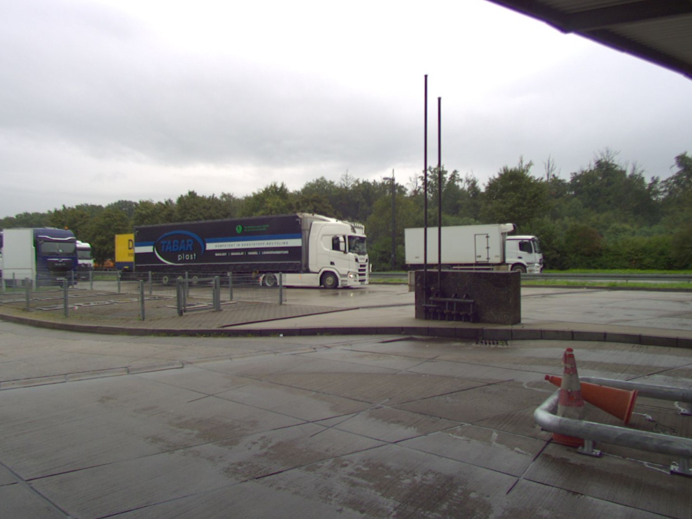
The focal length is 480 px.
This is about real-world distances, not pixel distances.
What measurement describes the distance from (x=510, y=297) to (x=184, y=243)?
2430 centimetres

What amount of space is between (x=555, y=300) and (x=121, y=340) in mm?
14541

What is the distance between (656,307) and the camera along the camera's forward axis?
14.9 m

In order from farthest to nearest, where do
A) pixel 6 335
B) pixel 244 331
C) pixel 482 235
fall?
1. pixel 482 235
2. pixel 6 335
3. pixel 244 331

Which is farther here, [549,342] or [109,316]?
[109,316]

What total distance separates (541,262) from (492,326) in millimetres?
27705

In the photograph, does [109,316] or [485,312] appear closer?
[485,312]

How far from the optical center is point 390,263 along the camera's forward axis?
47.0 m

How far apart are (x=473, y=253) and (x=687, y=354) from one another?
2985 centimetres

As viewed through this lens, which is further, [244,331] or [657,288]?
[657,288]

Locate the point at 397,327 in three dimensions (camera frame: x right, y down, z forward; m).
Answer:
(1.02, 1.32, 9.69)

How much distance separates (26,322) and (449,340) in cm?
1042

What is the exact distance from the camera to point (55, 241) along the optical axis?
28624mm

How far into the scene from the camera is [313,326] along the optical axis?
974 centimetres

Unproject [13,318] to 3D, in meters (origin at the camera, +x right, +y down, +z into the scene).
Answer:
(-8.90, 1.53, 12.45)

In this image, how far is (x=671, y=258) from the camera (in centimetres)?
3895

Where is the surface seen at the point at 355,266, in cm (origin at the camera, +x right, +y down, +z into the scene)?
(46, 37, 2576)

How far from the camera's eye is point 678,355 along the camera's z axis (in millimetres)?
7487

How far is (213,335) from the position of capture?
9565 mm

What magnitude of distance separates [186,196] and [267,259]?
42946 millimetres

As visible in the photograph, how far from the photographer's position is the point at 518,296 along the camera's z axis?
992cm

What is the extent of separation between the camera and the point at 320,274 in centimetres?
2601

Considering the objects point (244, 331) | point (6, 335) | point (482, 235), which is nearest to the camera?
point (244, 331)
